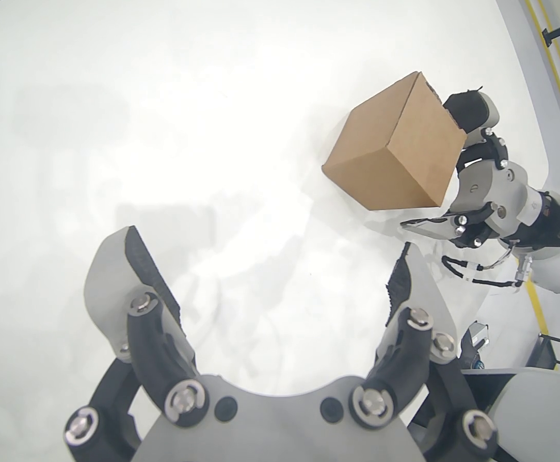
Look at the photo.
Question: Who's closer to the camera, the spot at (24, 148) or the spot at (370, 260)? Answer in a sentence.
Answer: The spot at (24, 148) sits closer.

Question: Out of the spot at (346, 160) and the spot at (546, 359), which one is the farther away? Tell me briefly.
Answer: The spot at (546, 359).

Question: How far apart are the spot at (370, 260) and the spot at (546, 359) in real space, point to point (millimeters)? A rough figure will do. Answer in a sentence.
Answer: It's about 2590 mm.

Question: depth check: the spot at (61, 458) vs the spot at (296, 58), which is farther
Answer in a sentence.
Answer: The spot at (296, 58) is the more distant one.

